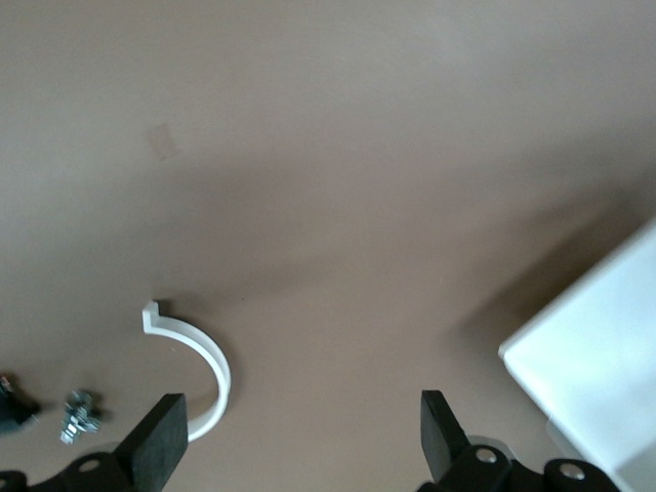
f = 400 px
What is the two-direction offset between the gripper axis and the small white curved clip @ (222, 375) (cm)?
Left by 10.9 centimetres, then down by 9.9 centimetres
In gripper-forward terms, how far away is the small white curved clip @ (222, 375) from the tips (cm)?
26.3 centimetres
